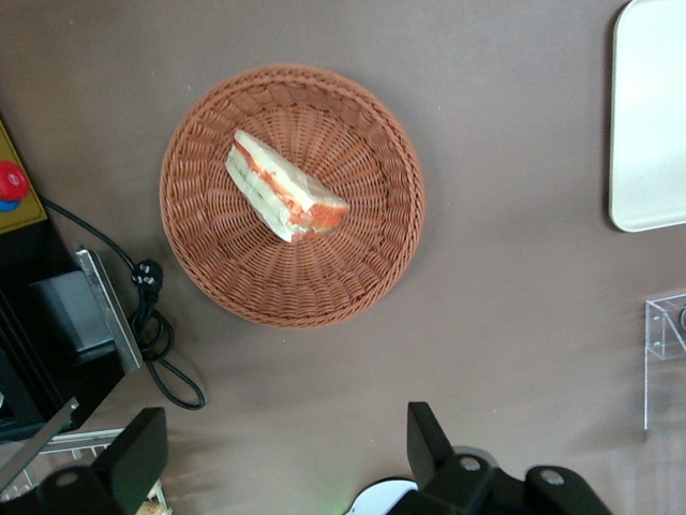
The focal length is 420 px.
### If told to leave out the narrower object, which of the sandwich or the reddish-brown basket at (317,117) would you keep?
the reddish-brown basket

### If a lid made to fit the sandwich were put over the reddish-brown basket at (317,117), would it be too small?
yes

